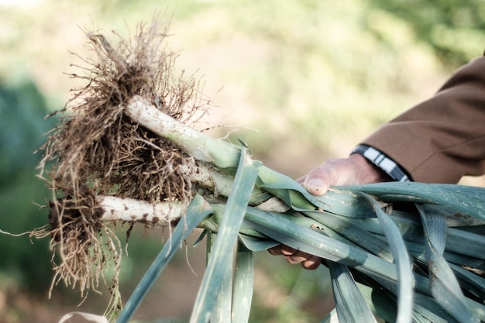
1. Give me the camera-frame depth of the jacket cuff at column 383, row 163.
The depth is 93.8 centimeters.
